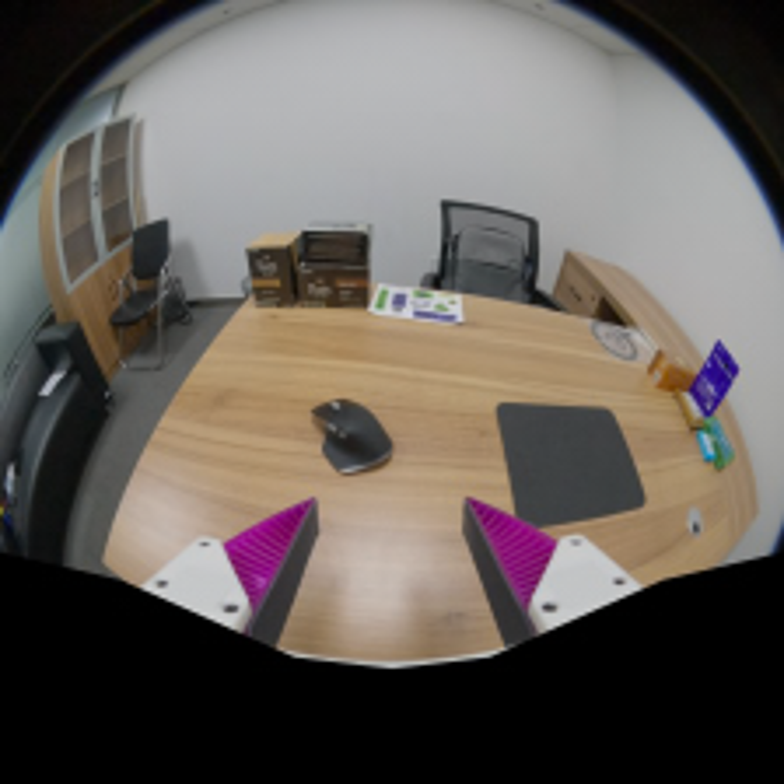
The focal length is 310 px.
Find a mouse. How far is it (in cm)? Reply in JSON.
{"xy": [355, 442], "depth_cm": 35.8}
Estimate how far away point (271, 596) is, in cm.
7.6
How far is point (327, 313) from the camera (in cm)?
61.2
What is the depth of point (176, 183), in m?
1.28
